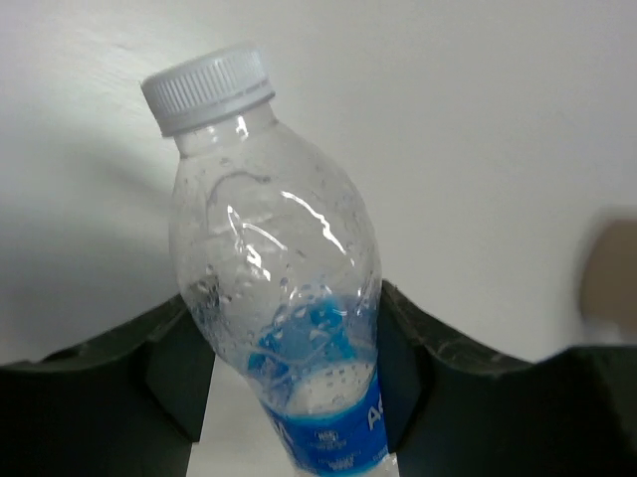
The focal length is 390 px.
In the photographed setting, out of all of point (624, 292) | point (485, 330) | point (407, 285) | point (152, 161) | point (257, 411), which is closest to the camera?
point (152, 161)

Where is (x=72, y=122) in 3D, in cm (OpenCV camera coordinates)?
(-12.1, -6.1, 19.6)

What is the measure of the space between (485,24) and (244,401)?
1.218 ft

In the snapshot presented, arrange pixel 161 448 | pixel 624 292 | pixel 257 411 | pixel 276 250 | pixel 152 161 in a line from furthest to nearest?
pixel 624 292 > pixel 257 411 > pixel 152 161 > pixel 276 250 > pixel 161 448

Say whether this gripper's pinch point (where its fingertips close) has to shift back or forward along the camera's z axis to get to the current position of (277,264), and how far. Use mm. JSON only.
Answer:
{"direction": "back", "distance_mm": 33}

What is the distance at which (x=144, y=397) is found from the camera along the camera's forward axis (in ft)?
0.258

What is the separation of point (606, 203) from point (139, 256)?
59.4cm

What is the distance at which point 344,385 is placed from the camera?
5.00 inches

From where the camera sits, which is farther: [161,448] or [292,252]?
[292,252]

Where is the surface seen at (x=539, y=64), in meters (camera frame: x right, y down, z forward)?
(0.231, -0.180, 0.390)

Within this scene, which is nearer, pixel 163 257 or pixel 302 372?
pixel 302 372

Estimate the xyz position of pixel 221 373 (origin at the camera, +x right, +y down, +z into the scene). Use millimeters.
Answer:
(-62, 90, 268)

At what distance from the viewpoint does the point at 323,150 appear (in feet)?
0.911

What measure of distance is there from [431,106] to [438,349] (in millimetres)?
289

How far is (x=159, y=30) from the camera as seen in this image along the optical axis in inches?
8.23

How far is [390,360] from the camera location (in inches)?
4.35

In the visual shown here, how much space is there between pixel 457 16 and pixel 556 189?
0.250 metres

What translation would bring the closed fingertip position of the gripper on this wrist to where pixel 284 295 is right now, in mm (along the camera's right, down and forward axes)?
(-3, -1, -33)

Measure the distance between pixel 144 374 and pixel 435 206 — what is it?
31.3cm

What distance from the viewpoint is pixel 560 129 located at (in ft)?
1.425

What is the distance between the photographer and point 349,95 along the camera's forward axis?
0.920 feet

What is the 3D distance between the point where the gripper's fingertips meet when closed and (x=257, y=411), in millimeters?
183

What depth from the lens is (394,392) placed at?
0.344 ft

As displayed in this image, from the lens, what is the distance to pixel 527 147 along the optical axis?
1.335 ft

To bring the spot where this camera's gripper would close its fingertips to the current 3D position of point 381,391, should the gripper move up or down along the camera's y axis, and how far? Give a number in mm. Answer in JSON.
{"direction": "down", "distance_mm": 30}

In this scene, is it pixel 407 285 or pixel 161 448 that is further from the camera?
pixel 407 285

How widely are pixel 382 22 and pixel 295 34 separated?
0.248 feet
